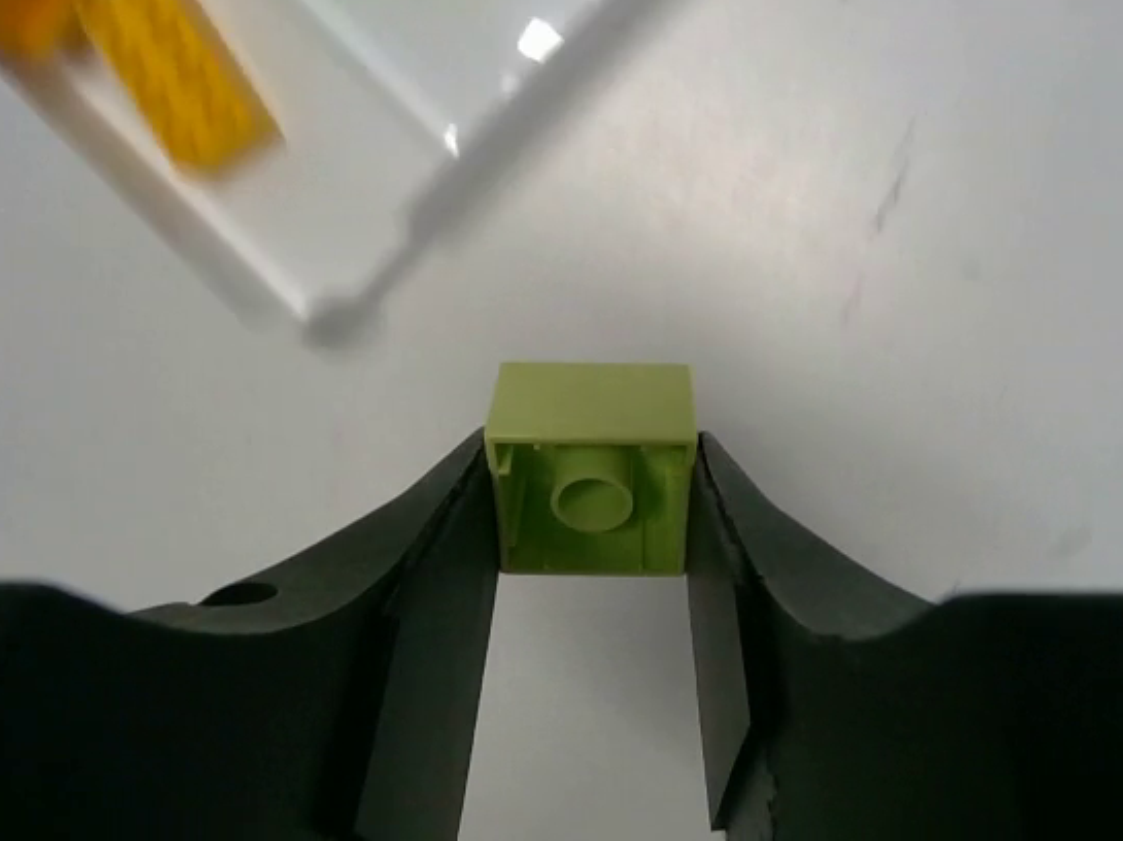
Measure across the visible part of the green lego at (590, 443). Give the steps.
True span ~ 3.6 cm
Opposite edges: (589, 571), (592, 365)
Span in the image = sqrt((592 - 589)**2 + (571 - 365)**2) = 206 px
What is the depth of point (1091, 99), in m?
0.25
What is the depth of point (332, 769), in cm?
6.5
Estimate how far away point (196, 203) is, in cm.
28.6
